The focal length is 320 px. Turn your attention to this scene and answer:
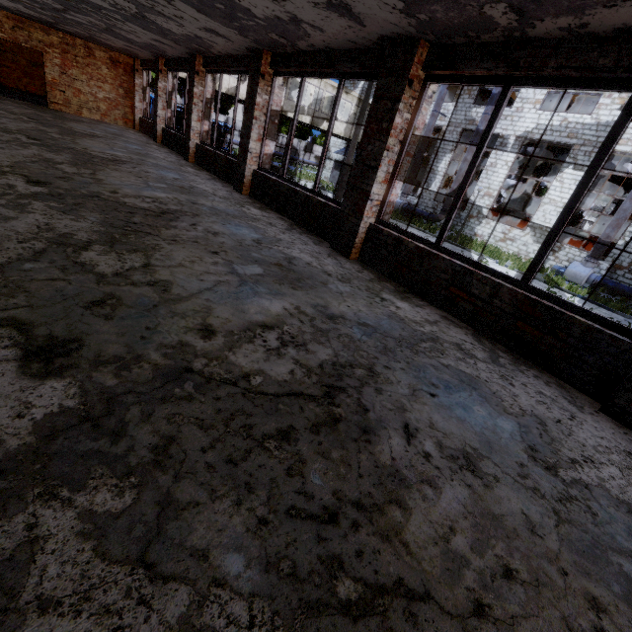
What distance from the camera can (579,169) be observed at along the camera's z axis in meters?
18.1

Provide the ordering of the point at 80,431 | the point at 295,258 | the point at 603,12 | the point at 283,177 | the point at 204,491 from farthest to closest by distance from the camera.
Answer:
the point at 283,177 > the point at 295,258 > the point at 603,12 > the point at 80,431 > the point at 204,491

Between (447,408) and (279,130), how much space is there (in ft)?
182

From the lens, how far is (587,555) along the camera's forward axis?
5.67ft

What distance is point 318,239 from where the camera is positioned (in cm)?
642

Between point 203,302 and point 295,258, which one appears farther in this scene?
point 295,258

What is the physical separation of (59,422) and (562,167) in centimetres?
2516

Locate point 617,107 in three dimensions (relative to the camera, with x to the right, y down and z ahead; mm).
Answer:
(15961, -11050, 16719)

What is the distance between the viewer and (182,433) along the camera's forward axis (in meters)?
1.73

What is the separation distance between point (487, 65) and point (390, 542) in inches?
200

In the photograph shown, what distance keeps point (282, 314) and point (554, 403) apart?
9.25 ft

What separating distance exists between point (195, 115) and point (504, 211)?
2296 centimetres

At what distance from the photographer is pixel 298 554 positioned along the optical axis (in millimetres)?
1365

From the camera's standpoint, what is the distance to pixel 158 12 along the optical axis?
22.2 ft

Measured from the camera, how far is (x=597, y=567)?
1.68m

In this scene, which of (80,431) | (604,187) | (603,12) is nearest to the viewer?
(80,431)

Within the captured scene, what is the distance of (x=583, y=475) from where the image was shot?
229cm

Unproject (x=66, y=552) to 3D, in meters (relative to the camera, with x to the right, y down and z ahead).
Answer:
(-0.92, 0.88, 1.17)

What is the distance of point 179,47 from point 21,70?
18.9 metres

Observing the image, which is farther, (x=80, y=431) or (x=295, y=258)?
(x=295, y=258)

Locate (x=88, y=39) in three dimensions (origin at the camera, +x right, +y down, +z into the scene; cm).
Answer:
(-1013, -1233, 1406)

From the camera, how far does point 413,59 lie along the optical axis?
4402 mm

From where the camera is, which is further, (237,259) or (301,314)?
(237,259)
